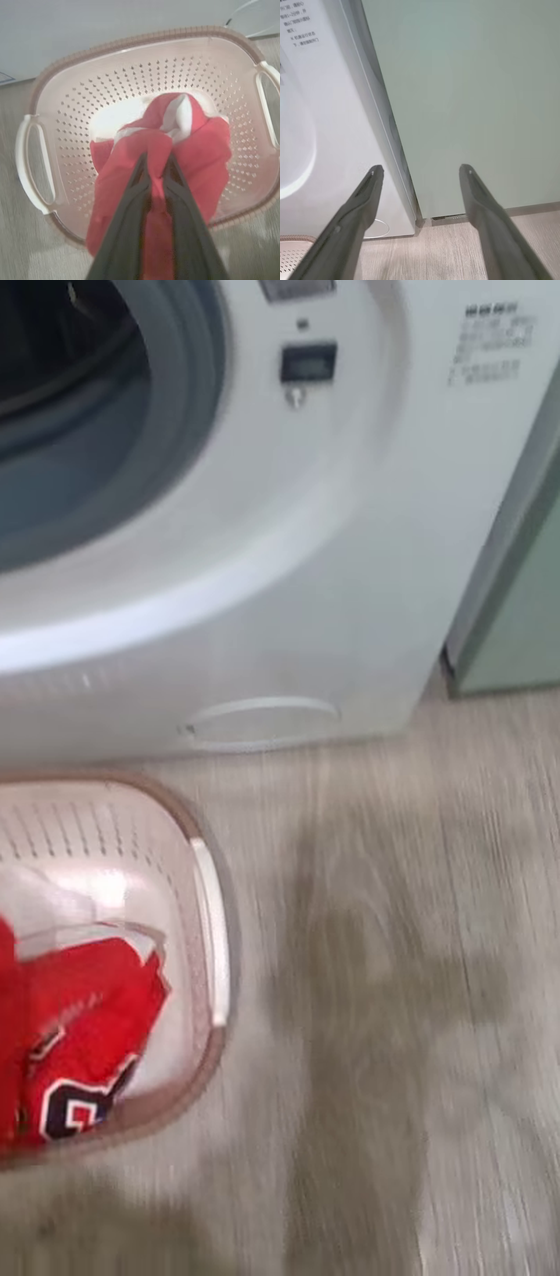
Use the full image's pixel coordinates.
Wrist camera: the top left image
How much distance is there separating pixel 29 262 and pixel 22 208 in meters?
0.105

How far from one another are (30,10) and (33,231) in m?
0.374

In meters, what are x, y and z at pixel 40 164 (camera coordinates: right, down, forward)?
(-0.191, 0.047, 0.389)

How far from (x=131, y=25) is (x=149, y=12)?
0.113 ft

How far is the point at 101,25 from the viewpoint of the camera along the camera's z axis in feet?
0.945

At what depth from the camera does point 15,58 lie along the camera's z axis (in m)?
0.332

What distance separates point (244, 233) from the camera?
0.380m

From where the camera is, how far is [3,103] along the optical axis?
0.414 m

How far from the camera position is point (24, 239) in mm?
386

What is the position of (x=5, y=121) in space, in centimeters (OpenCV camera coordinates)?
(-26.6, -3.7, 40.9)

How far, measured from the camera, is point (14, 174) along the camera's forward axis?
39.9 cm

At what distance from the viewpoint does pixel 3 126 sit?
0.408m

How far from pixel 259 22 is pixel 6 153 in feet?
1.824

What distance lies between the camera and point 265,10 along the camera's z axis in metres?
0.307

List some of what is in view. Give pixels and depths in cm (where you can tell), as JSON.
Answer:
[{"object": "red clothes", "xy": [203, 156]}, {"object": "basket", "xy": [277, 116], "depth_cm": 39.6}]
